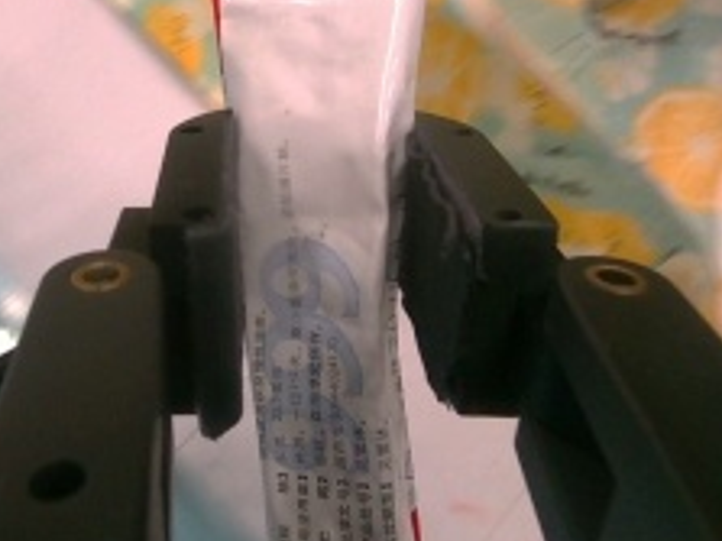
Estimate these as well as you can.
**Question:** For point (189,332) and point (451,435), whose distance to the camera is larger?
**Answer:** point (451,435)

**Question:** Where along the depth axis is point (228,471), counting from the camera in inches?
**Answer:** 8.6

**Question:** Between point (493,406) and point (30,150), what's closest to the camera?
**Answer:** point (493,406)

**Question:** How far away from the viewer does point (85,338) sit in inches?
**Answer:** 2.4

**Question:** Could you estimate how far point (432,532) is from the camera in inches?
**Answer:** 9.2

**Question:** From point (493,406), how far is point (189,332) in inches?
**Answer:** 1.5

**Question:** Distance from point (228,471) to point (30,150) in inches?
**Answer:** 4.9

